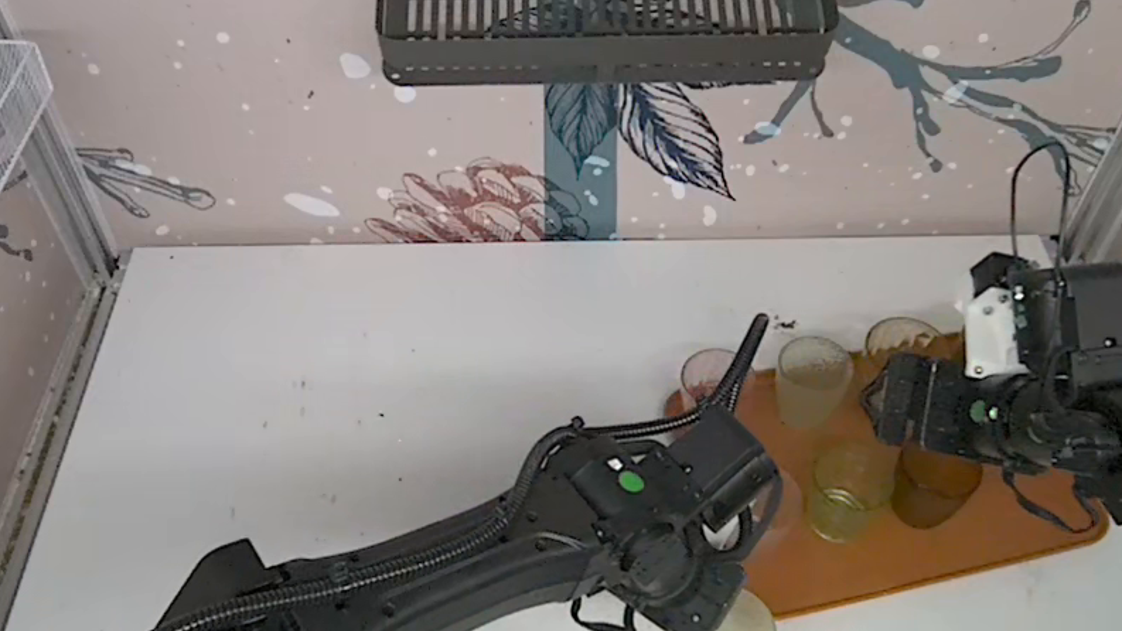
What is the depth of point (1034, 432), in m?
0.636
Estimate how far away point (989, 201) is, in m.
1.219
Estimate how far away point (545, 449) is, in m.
0.598
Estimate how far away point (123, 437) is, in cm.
106.8
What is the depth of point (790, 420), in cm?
106.9
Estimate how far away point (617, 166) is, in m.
1.193
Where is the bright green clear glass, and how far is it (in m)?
(851, 487), 0.993 m
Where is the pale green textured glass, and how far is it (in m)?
(812, 372), 1.058 m
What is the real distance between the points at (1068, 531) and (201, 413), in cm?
81.7
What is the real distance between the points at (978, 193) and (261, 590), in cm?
102.6
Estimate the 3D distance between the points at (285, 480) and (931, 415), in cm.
61.4
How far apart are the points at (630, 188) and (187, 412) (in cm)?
55.8
